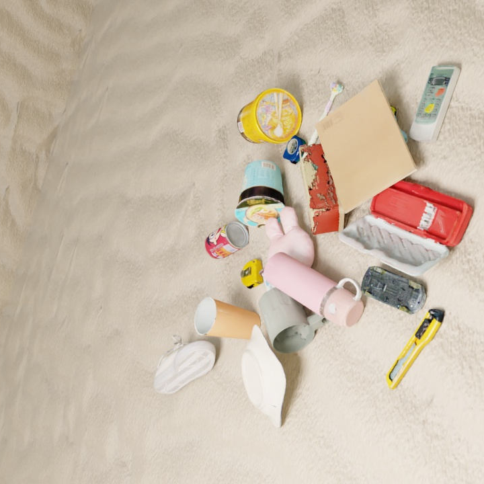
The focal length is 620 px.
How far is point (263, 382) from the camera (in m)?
1.16
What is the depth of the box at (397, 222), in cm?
101.6
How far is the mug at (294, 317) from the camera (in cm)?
117.1
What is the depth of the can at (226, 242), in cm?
142.1
